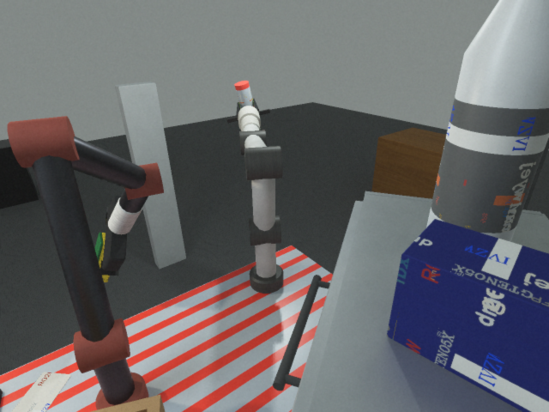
- Find how much deeper pixel x=140, y=293 is than the bottle near x=244, y=93 in this image. (in mm)
- 664 mm
- Q: distance between the bottle near x=244, y=93 and pixel x=329, y=246 in mm?
- 1260 mm
- Is the camera closer to pixel x=485, y=22 than to pixel x=115, y=348?
- yep
- What is the depth value of pixel x=279, y=209 in mm?
- 2550 mm
- closest to cam between pixel x=392, y=223 and pixel x=184, y=325?
- pixel x=392, y=223
- Where along the depth axis is pixel x=329, y=246, counting from the camera in mm?
- 2091 mm
